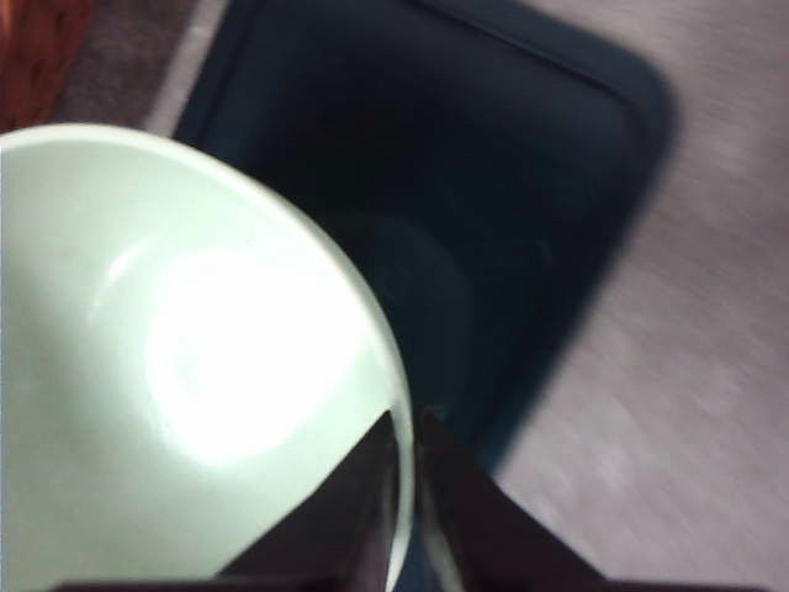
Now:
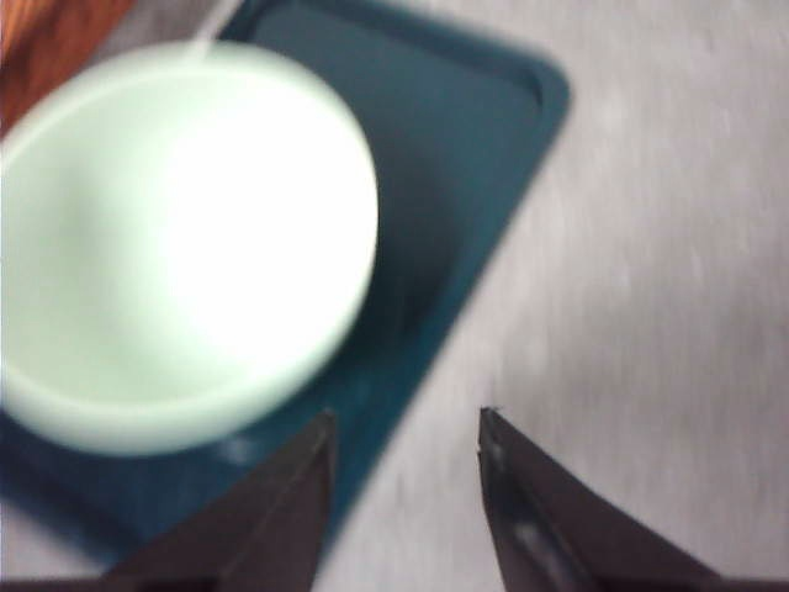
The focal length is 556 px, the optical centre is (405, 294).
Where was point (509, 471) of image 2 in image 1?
on the gripper
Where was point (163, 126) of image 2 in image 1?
[155, 272]
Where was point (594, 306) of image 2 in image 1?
[674, 430]
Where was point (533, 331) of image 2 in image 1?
[598, 454]
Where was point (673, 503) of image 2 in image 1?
out of view
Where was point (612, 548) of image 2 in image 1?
on the gripper
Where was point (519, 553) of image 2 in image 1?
on the gripper
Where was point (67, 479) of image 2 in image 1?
hidden
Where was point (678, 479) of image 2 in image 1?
out of view
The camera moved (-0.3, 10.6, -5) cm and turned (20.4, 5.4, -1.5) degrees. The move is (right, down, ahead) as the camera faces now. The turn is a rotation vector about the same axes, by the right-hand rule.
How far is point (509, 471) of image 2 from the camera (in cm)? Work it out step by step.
Match in image 1: it moves with the camera, so can't triangulate
Depth by eye: about 9.6 cm
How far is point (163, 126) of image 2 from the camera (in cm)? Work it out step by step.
Match in image 1: (155, 272)
Lens distortion: small
Without the rotation = (155, 272) rotated by (-20.4, -5.4, 1.5) degrees = (72, 472)
Shift in y = 472 - 126 = 346 px
Pixels from centre = 472 - 294 = 178 px
Depth = (focal length * move down - pixels from centre * move ahead) / shift = (556 * 10.6 - 178 * (-5)) / 346 = (5893.6 - (-890)) / 346 = 6783.6 / 346 = 19.6 cm
